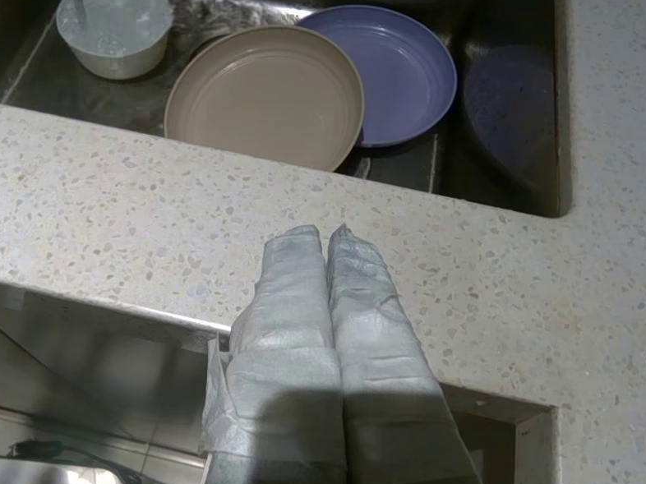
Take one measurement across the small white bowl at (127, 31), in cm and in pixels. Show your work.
Physical size ≈ 11.1 cm
Opposite edges: (57, 31), (168, 31)
Size in pixels = 168 - 57 = 111 px
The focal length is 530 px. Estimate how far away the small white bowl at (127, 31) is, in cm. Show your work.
Distance = focal length × physical size / size in pixels = 530 × 11.1 / 111 = 53.0 cm
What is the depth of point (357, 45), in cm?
57.3
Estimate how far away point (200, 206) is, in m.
0.257
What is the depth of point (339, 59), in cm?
50.1
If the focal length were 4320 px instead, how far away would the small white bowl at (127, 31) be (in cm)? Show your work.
Distance = focal length × physical size / size in pixels = 4320 × 11.1 / 111 = 432.0 cm
